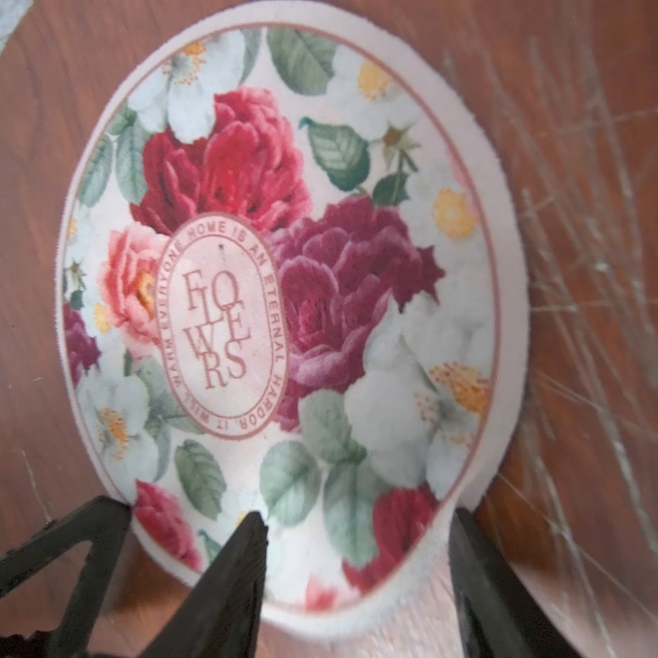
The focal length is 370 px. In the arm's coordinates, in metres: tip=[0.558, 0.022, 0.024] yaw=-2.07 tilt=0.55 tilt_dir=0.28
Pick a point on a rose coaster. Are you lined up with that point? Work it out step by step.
Rose coaster: at (290, 279)
Where the gripper would land: (378, 513)
Error right in the image: about -0.028 m
Error up in the image: about 0.061 m
Image right, in the arm's axes = (cos(yaw), sin(yaw)) = (cos(-2.07), sin(-2.07)) = (-0.479, -0.878)
Image up, in the arm's axes = (-sin(yaw), cos(yaw)) = (0.878, -0.479)
Move = error right * image right + error up * image up = -0.028 * (-0.479, -0.878) + 0.061 * (0.878, -0.479) = (0.067, -0.005) m
Goal = tip + move = (0.558, 0.022) + (0.067, -0.005) = (0.625, 0.017) m
Distance to move = sqrt(0.067^2 + (-0.005)^2) = 0.067 m
Lined up (within 0.02 m)? 0.067 >= 0.02, so no
